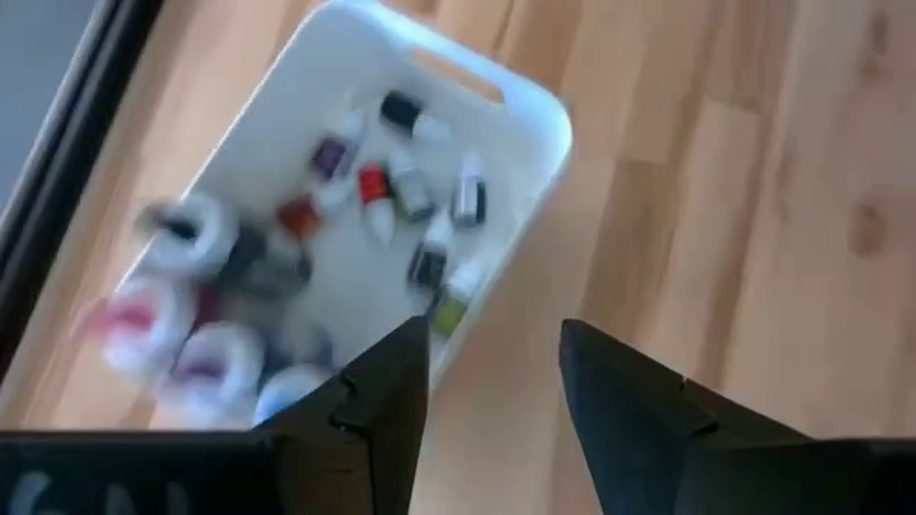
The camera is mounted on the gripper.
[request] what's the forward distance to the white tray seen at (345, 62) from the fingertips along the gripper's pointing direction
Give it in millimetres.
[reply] Around 168 millimetres
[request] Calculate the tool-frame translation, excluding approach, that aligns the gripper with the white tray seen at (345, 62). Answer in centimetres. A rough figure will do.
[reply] 7 centimetres to the left, then 7 centimetres up
